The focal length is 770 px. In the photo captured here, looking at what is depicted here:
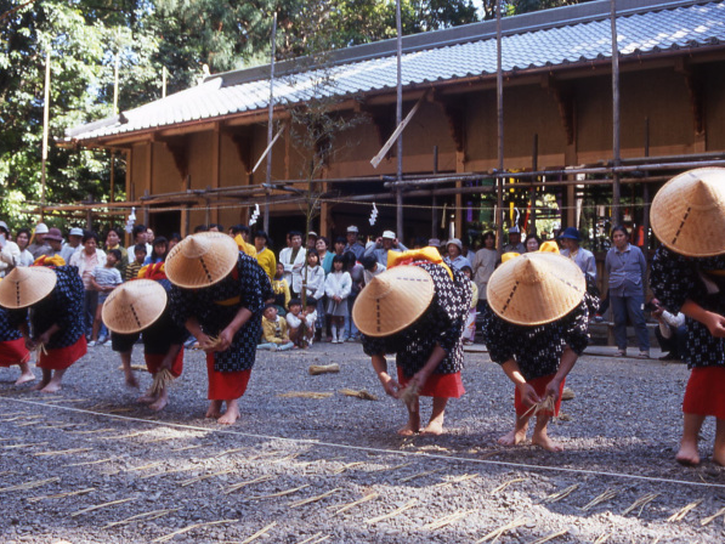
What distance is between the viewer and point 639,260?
9.29 m

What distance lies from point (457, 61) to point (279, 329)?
5953 millimetres

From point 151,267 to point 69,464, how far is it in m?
2.46

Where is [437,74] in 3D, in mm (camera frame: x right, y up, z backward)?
(1212, 3177, -12319)

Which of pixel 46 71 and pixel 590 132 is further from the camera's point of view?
pixel 46 71

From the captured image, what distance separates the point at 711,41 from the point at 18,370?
9072 mm

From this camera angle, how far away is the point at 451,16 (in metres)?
24.0

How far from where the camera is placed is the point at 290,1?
25.1 m

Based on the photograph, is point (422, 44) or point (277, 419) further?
point (422, 44)

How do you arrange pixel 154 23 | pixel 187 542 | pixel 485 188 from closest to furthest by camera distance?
pixel 187 542, pixel 485 188, pixel 154 23

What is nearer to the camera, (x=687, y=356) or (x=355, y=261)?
(x=687, y=356)

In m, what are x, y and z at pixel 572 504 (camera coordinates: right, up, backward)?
(0.92, -1.02, -3.36)

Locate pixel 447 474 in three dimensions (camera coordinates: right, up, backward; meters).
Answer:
(0.43, -1.03, -3.89)

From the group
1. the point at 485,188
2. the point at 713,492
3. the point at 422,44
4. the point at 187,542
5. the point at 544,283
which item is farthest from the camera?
the point at 422,44

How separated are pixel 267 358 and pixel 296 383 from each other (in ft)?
6.88

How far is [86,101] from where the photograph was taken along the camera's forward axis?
66.4 ft

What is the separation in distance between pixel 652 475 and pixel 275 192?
11595mm

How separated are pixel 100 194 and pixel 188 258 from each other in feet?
58.7

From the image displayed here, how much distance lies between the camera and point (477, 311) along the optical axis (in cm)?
1216

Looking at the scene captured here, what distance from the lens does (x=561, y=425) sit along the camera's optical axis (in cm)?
528

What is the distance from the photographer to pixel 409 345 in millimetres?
4851

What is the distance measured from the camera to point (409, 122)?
13.4m

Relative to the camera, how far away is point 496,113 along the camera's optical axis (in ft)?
40.7
